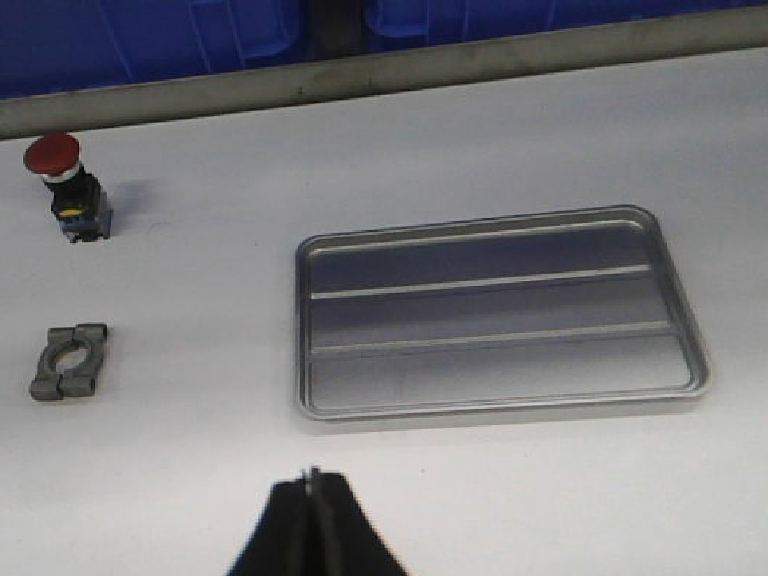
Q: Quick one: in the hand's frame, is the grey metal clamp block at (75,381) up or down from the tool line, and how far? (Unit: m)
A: 0.115 m down.
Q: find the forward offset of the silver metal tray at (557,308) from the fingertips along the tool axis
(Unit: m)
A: Roughly 0.325 m.
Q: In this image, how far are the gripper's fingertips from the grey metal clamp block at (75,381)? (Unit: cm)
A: Roughly 36.5 cm.
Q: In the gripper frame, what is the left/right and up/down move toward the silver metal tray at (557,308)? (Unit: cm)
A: 15.4 cm to the right / 7.0 cm down.
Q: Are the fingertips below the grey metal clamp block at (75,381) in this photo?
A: Yes.
